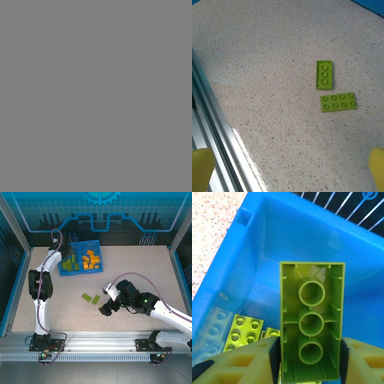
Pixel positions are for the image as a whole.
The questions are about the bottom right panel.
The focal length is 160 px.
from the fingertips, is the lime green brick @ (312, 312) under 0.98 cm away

No.

